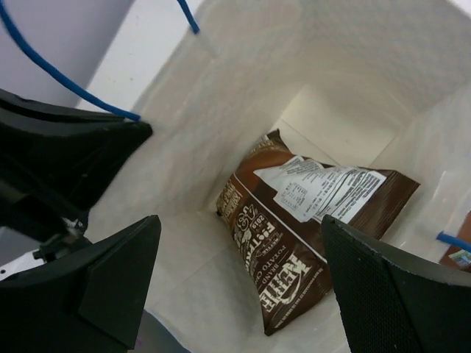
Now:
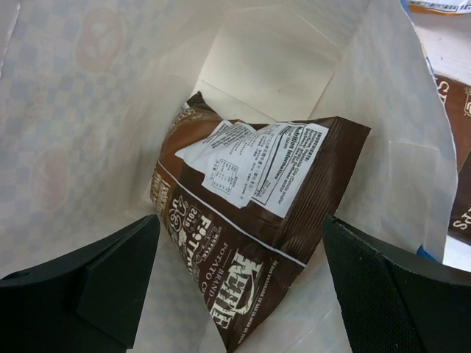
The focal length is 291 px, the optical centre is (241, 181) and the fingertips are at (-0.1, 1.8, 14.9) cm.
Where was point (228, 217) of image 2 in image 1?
[290, 227]
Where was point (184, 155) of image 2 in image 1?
[261, 174]
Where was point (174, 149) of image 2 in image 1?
[253, 168]
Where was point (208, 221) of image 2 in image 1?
[272, 227]
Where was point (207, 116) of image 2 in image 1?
[283, 149]
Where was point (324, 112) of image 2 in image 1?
[383, 164]
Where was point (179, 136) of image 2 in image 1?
[258, 159]
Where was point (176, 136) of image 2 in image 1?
[255, 159]
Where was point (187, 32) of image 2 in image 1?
[284, 82]
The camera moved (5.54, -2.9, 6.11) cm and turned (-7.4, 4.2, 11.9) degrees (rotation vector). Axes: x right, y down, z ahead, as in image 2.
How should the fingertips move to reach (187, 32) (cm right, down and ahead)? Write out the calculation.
In image 1: (284, 82)
Lens distortion: small
Corrected for the turn = (284, 82) rotated by (7.4, -4.2, -11.9) degrees = (238, 34)
Shift in x = 238 − 187 = 51 px
Pixels from centre = 238 − 241 = -3 px
Depth = (focal length × move right − pixels from centre × move ahead) ÷ shift = (291 × 5.54 − (-3) × 6.11) ÷ 51 = (1612.14 − (-18.33)) ÷ 51 = 1630.47 ÷ 51 = 32.0 cm
Right of the camera = (x − centre x) × depth ÷ focal length = (187 − 241) × 32.0 ÷ 291 = -5.9 cm
Down from the camera = (y − centre y) × depth ÷ focal length = (32 − 181) × 32.0 ÷ 291 = -16.4 cm
From the fingertips = (right, down, depth) − fingertips = (-5.9, -16.4, 32.0) − (-0.1, 1.8, 14.9) = (-5.8, -18.2, 17.1) cm
Between the fingers? no
